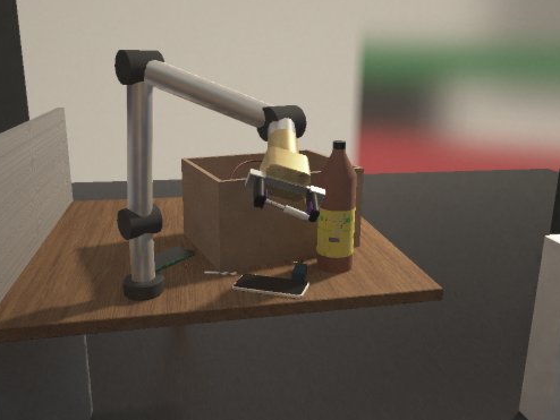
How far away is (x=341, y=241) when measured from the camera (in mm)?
1208

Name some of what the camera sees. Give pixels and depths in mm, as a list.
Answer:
- bottle (337, 213): 1187 mm
- phone (171, 257): 1301 mm

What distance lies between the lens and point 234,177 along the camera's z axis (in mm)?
1501

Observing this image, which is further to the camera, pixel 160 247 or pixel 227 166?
pixel 227 166

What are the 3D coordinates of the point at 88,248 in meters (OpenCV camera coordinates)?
(-0.497, 0.100, 1.380)

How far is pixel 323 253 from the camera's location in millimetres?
1228

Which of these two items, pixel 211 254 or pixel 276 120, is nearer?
pixel 276 120

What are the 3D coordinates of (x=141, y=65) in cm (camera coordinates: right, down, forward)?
(-24.9, -26.1, 93.6)

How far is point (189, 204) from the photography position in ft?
4.603

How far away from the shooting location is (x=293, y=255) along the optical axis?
1315mm

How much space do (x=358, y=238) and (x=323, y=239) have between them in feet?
0.686

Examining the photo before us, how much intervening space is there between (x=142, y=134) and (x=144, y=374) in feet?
5.178

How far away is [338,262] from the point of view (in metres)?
1.222

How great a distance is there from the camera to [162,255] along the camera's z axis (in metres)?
1.315

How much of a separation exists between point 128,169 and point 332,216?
460 mm

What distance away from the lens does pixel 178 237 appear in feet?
4.815

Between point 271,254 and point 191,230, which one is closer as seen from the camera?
point 271,254

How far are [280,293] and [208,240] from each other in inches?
10.88
